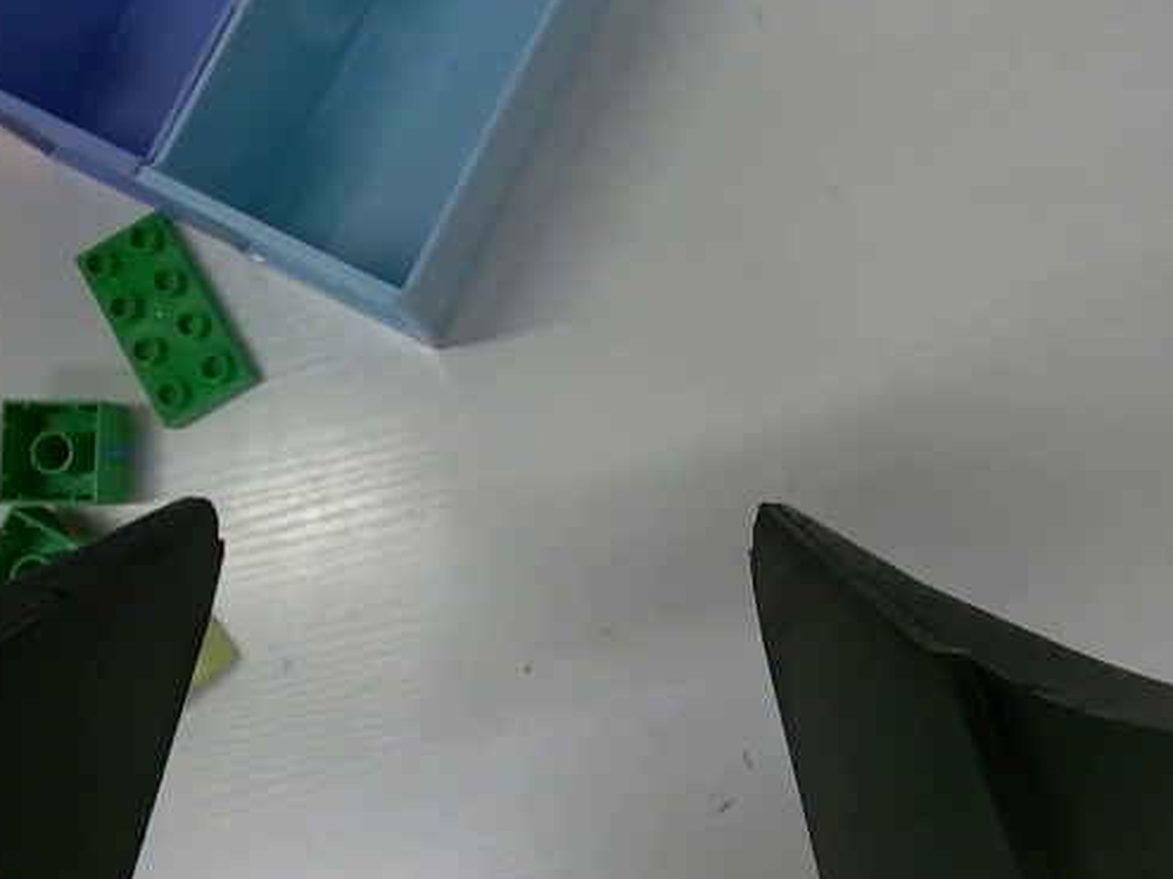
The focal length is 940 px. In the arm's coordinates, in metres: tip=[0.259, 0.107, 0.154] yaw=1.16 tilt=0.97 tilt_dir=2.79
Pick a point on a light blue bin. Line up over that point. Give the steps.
Light blue bin: at (357, 134)
Going straight down, the gripper lands at: (538, 513)
Gap right in the picture ≈ -0.058 m
Gap up in the picture ≈ 0.122 m
Picture right, in the arm's axes = (cos(yaw), sin(yaw)) = (cos(1.16), sin(1.16)) = (0.399, 0.917)
Picture up, in the arm's axes = (-sin(yaw), cos(yaw)) = (-0.917, 0.399)
Move = gap right × picture right + gap up × picture up = -0.058 × (0.399, 0.917) + 0.122 × (-0.917, 0.399) = (-0.135, -0.005) m
New position = tip + move = (0.259, 0.107) + (-0.135, -0.005) = (0.124, 0.102) m
Distance to move = √((-0.135)² + (-0.005)²) = 0.135 m
Lined up already (within 0.02 m)? 0.135 ≥ 0.02, so no
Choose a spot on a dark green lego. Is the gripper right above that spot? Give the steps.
Dark green lego: at (188, 355)
Going straight down, the gripper lands at: (538, 513)
Gap right in the picture ≈ -0.109 m
Gap up in the picture ≈ 0.048 m
Picture right, in the arm's axes = (cos(yaw), sin(yaw)) = (cos(1.16), sin(1.16)) = (0.399, 0.917)
Picture up, in the arm's axes = (-sin(yaw), cos(yaw)) = (-0.917, 0.399)
Move = gap right × picture right + gap up × picture up = -0.109 × (0.399, 0.917) + 0.048 × (-0.917, 0.399) = (-0.088, -0.081) m
New position = tip + move = (0.259, 0.107) + (-0.088, -0.081) = (0.171, 0.026) m
Distance to move = √((-0.088)² + (-0.081)²) = 0.120 m
Lined up (within 0.02 m)? 0.120 ≥ 0.02, so no
